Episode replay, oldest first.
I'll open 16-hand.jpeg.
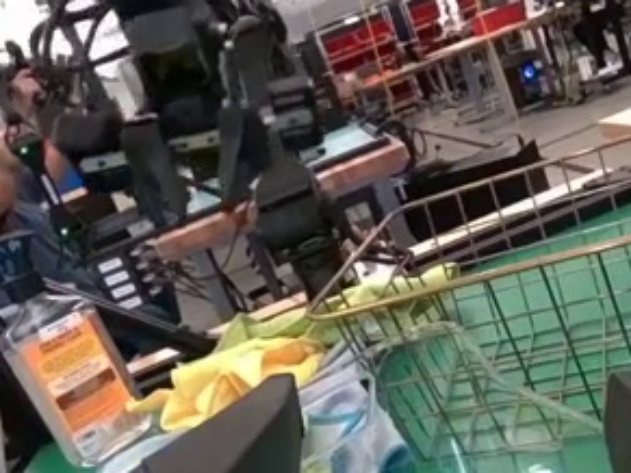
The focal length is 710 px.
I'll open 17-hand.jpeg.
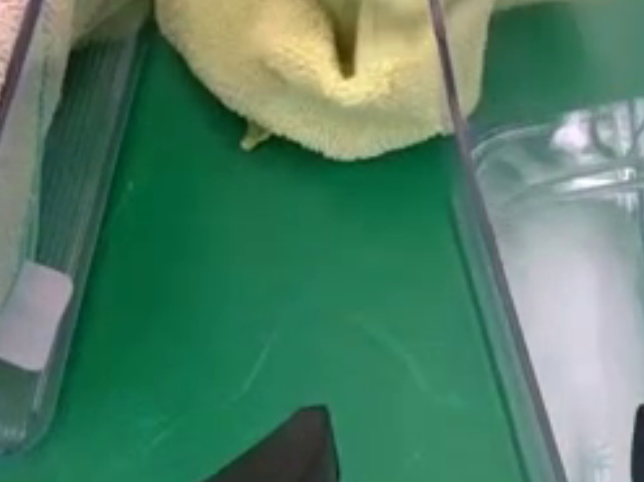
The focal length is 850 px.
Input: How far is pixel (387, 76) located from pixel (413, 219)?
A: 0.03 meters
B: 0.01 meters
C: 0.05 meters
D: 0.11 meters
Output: C
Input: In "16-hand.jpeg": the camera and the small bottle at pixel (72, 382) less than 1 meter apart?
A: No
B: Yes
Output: B
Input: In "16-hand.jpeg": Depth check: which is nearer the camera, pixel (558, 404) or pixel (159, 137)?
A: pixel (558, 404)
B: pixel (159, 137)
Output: A
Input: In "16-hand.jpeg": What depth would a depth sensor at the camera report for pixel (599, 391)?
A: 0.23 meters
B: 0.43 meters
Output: B
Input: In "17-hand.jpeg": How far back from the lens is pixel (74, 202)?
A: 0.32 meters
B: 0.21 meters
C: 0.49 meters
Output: A
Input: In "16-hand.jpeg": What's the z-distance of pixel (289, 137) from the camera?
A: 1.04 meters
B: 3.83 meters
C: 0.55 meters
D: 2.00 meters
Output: C
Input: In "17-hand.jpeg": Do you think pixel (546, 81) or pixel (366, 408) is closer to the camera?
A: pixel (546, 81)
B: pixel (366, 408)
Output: B
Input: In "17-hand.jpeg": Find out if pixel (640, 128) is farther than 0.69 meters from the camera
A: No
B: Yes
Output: A
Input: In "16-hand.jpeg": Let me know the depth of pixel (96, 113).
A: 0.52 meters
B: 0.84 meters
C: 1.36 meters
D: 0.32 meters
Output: A
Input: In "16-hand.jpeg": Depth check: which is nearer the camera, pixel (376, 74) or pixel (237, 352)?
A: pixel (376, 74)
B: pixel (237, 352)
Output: B
